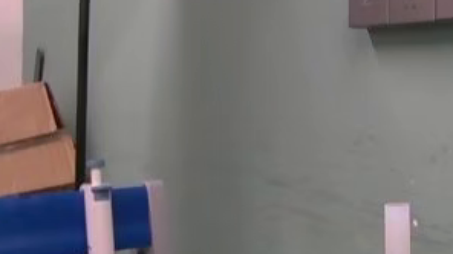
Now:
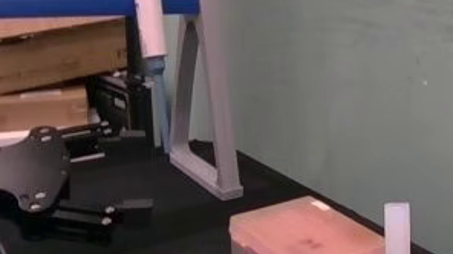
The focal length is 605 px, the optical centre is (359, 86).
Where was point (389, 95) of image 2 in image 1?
out of view
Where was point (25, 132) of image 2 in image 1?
out of view
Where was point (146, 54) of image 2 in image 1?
out of view
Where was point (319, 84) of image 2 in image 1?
out of view
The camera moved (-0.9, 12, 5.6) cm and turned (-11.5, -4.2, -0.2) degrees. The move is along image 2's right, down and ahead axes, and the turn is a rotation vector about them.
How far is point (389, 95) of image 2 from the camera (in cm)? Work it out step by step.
In image 1: out of view, so can't triangulate
Estimated depth ≈ 100.2 cm
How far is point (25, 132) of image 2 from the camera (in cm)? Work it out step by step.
In image 1: out of view, so can't triangulate
Estimated depth ≈ 162.6 cm
